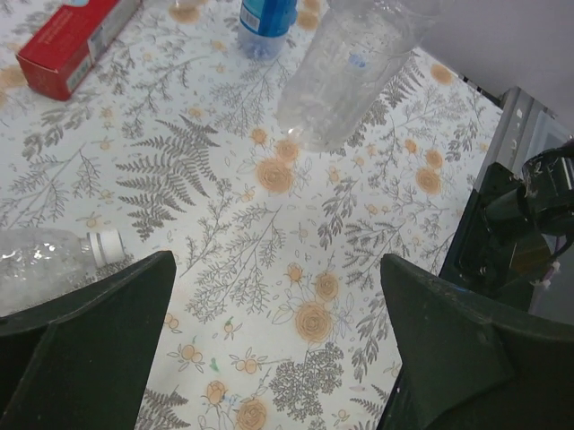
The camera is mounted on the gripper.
Would the horizontal pixel coordinate of the centre be larger than that of the red box at pixel (x=60, y=54)?

yes

If the gripper were lined up over the whitish cap at pixel (x=106, y=245) but meant to reach the small bottle at pixel (x=267, y=20), which way should it shift in the image, right or left?

right

If a horizontal line swept up the image from its bottom edge, which would it touch first, the small bottle at pixel (x=267, y=20) or the whitish cap at pixel (x=106, y=245)?

the whitish cap

Hand placement for shoving the whitish cap at pixel (x=106, y=245) away from the gripper: left or right side of it, from the camera's view?

right

